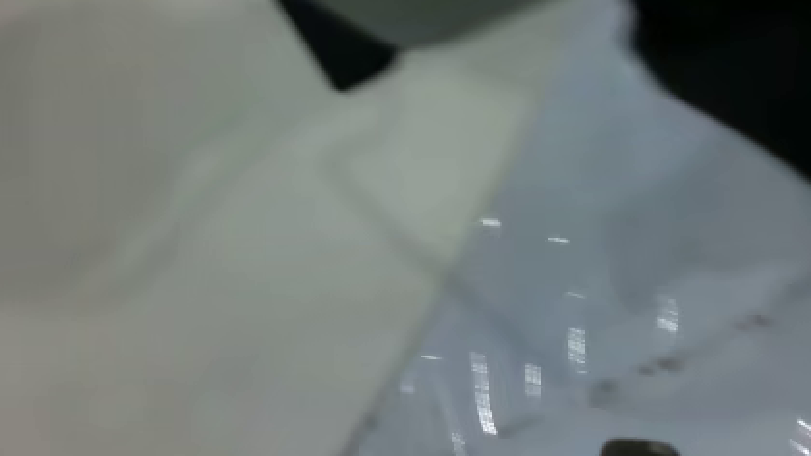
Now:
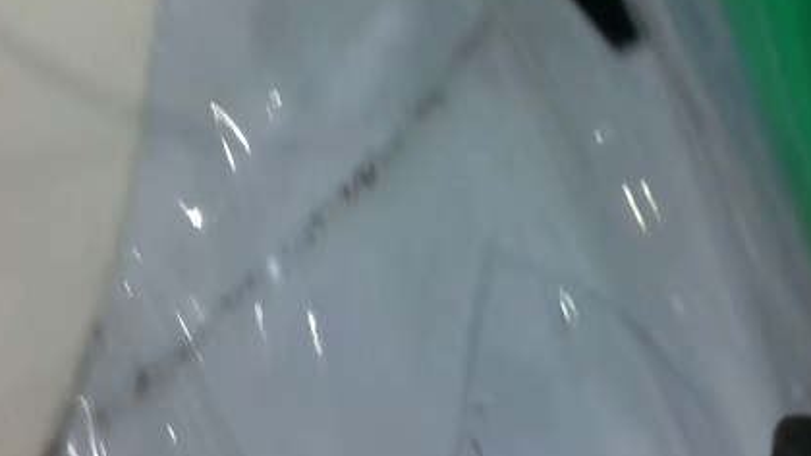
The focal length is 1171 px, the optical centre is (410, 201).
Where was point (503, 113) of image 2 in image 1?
out of view
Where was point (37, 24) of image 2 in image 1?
[422, 228]
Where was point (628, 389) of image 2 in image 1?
out of view
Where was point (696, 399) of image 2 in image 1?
out of view
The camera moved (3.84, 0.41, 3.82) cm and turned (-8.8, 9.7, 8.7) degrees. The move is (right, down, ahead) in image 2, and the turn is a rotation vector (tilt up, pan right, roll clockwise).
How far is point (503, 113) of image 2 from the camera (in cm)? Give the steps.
Same point in image 1: out of view, so can't triangulate
Depth by eye ≈ 26.9 cm
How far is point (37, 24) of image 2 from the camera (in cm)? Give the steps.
Same point in image 1: (422, 228)
Lens distortion: small
Without the rotation = (422, 228) rotated by (8.8, -9.7, -8.7) degrees = (212, 60)
Parallax in x = 212 - 37 = 175 px
Pixels from centre = 212 - 410 = -198 px
Depth = (focal length × move right - pixels from centre × move ahead) / parallax = (1171 × 3.84 - (-198) × 3.82) / 175 = (4496.64 - (-756.36)) / 175 = 5253 / 175 = 30.0 cm
